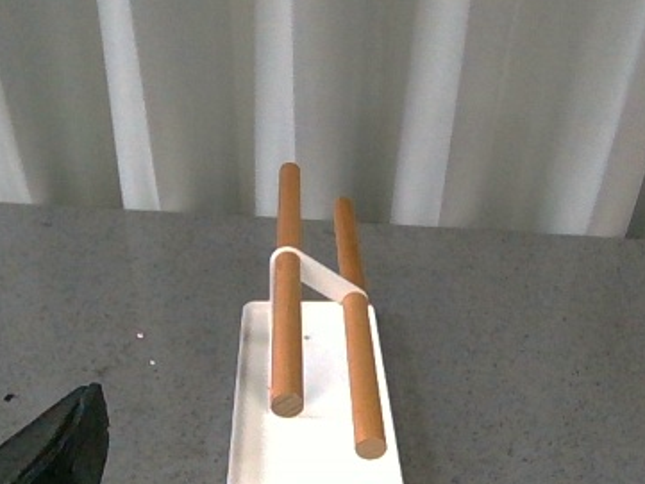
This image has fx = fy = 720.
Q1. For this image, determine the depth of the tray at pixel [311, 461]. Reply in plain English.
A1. Its depth is about 456 millimetres.

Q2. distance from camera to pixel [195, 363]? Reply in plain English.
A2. That's 539 millimetres.

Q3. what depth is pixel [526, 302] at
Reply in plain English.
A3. 629 millimetres.

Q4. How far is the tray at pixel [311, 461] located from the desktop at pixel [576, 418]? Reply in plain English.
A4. About 194 millimetres.

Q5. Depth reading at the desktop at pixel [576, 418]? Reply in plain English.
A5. Somewhere near 502 millimetres.

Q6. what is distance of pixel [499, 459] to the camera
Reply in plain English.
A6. 465 millimetres, roughly.

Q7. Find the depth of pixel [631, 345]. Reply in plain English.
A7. I'd estimate 579 millimetres.

